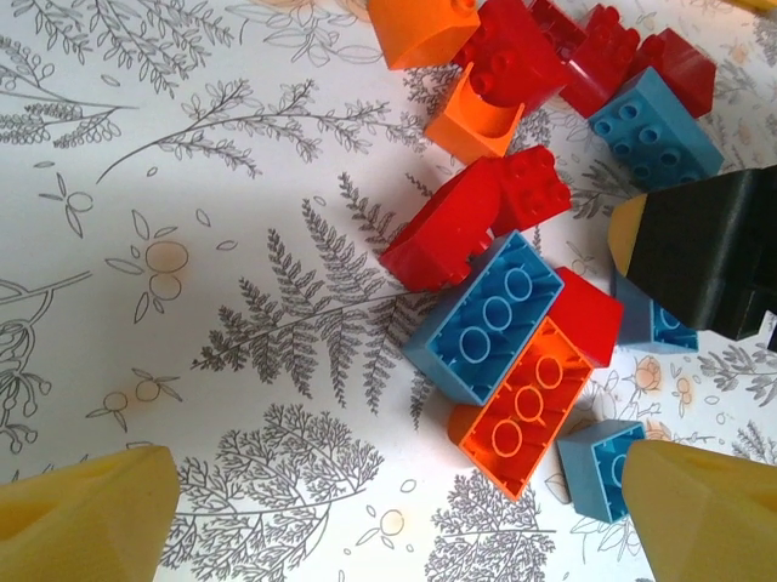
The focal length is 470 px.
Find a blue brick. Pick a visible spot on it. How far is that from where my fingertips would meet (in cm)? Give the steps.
Where the fingertips would meet: pixel (401, 464), depth ≈ 9.4 cm
Blue brick: pixel (465, 346), depth ≈ 17.8 cm
Ahead = object depth - fingertip depth = 17.8 - 9.4 = 8.4 cm
Right of the fingertips ≈ 2.6 cm
Down from the fingertips ≈ -1.4 cm
Total distance = sqrt(ahead^2 + right^2 + down^2) = sqrt(8.4^2 + 2.6^2 + (-1.4)^2) = 8.9 cm
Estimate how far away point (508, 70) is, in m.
0.20
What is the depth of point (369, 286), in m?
0.18
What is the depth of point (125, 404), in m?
0.14
